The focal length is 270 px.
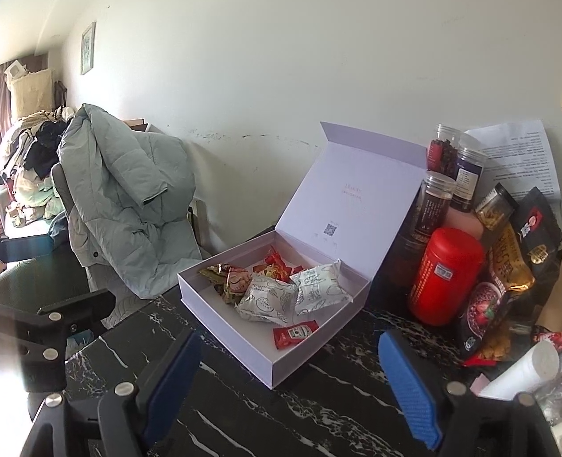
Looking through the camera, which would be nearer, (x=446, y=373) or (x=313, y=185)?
(x=446, y=373)

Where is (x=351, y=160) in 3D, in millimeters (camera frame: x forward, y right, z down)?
(517, 138, -137)

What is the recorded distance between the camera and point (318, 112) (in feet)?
2.113

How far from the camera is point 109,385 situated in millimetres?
273

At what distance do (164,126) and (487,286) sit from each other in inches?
47.14

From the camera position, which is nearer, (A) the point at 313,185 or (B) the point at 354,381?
(B) the point at 354,381

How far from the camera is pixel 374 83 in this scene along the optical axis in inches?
20.93

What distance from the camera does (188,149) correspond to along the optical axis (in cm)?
98.6

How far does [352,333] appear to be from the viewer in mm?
395

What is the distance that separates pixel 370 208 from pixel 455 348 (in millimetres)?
289

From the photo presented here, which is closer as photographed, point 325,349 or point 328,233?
point 325,349

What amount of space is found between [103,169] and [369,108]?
2.578ft

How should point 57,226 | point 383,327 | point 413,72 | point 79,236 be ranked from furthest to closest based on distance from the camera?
1. point 57,226
2. point 79,236
3. point 413,72
4. point 383,327

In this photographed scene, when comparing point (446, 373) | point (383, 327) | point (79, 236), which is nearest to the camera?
point (446, 373)

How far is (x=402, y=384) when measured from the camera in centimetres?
7.9

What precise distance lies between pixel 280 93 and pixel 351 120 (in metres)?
0.218

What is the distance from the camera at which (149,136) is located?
0.904 metres

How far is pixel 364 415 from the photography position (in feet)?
0.885

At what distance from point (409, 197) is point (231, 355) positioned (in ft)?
1.251

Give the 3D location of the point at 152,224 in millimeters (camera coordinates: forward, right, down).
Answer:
(887, -454, -24)

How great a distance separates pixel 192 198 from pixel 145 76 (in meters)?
0.659

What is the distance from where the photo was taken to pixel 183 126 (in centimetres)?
96.0

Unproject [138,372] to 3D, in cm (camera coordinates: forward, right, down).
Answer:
(30.2, -20.1, 19.3)
